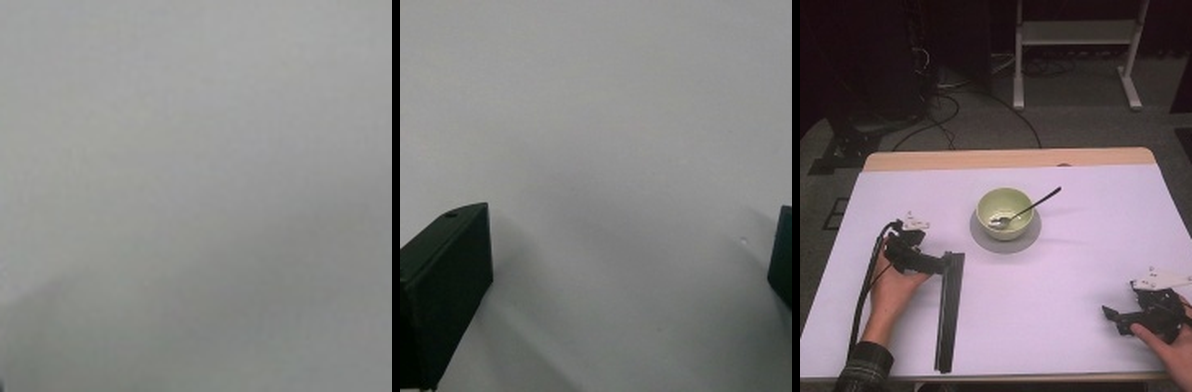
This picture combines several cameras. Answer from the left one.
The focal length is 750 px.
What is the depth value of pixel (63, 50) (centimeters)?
14cm
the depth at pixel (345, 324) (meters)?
0.11m
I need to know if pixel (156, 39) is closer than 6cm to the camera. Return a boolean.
false
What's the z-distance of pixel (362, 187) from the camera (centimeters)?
12cm
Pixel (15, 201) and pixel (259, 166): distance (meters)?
0.04m
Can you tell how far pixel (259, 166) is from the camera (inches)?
5in
